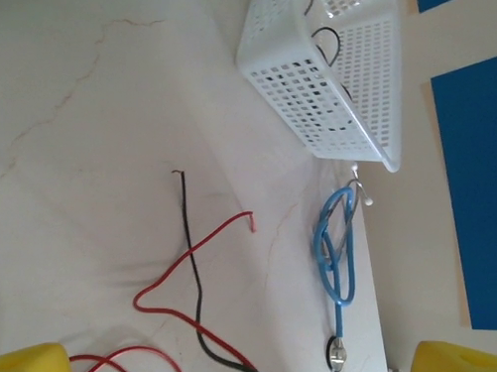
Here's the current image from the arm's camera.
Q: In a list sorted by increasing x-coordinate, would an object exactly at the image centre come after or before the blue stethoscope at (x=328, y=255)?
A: before
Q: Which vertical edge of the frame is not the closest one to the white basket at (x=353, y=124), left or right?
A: left
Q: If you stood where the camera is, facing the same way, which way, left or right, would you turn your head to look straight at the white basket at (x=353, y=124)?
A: right
